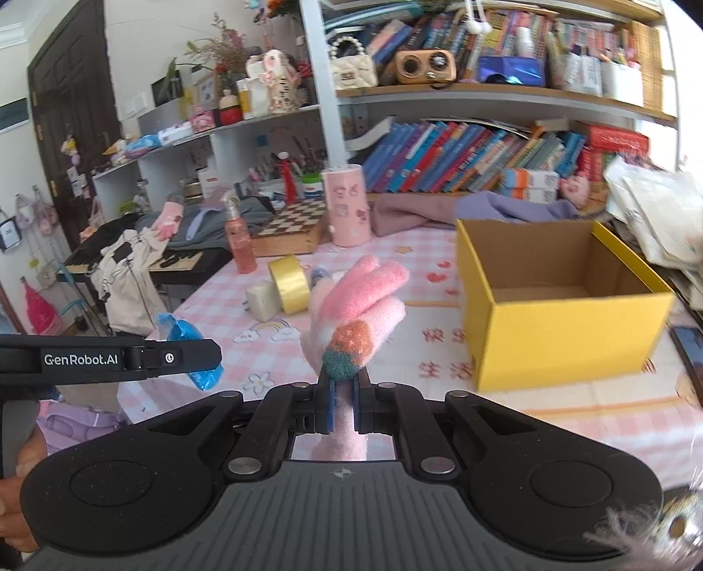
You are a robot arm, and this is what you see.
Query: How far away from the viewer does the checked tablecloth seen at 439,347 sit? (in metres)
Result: 0.396 m or so.
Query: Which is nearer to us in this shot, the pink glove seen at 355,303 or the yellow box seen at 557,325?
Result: Pretty sure it's the pink glove.
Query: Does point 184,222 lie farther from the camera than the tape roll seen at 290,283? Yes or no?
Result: Yes.
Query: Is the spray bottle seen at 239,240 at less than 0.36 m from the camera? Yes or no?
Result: No.
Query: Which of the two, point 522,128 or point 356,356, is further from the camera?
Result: Point 522,128, it's more distant.
